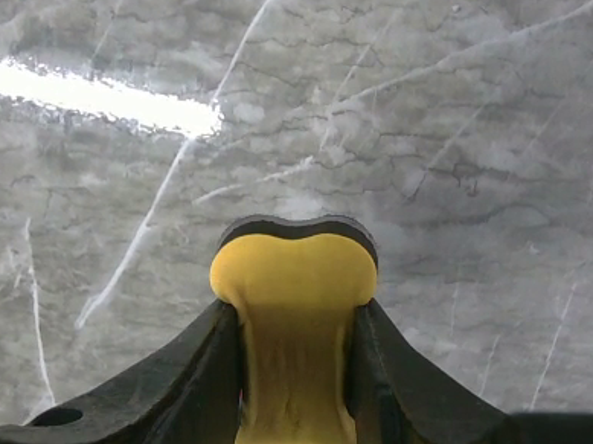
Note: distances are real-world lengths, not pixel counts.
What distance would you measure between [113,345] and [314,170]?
0.114 m

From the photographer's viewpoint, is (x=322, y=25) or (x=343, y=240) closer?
(x=343, y=240)

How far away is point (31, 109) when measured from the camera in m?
0.210

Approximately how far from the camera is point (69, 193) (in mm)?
222

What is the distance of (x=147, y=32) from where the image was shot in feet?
0.645

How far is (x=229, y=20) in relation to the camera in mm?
193

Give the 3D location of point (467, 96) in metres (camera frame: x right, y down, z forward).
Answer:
(0.056, -0.041, 0.197)

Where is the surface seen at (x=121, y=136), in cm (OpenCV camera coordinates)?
(-6.1, -3.0, 21.2)

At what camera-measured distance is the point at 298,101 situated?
0.662ft

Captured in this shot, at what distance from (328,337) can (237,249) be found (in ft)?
0.095

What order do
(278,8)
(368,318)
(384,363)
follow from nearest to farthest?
1. (384,363)
2. (368,318)
3. (278,8)

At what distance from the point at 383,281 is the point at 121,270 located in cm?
10.1

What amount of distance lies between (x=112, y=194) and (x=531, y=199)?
0.494 ft

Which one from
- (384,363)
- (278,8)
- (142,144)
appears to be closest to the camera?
(384,363)

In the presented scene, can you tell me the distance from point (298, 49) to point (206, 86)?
33mm

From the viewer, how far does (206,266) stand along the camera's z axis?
0.230m

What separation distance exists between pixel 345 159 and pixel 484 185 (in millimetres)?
50

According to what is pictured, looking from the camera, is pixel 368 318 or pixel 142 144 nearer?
pixel 368 318

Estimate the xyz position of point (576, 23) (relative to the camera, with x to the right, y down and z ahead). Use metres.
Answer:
(0.088, -0.062, 0.185)

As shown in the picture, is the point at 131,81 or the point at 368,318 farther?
the point at 131,81

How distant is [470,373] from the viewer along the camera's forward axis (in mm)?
241

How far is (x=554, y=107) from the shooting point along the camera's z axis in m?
0.196

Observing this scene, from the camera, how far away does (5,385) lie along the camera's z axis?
0.262 meters
